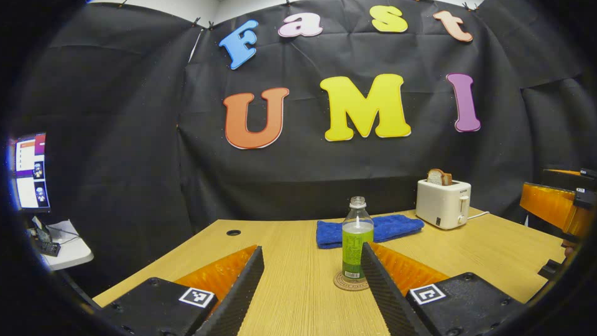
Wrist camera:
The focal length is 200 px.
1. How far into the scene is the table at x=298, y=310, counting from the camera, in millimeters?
252 mm
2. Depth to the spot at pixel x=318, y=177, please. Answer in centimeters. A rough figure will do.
71 cm
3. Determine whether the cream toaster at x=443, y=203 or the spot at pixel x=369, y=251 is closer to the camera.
the spot at pixel x=369, y=251
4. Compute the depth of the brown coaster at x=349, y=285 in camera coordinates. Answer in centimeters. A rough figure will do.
31 cm
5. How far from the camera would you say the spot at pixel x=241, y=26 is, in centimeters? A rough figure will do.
81 cm
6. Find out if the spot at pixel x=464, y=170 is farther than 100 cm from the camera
no
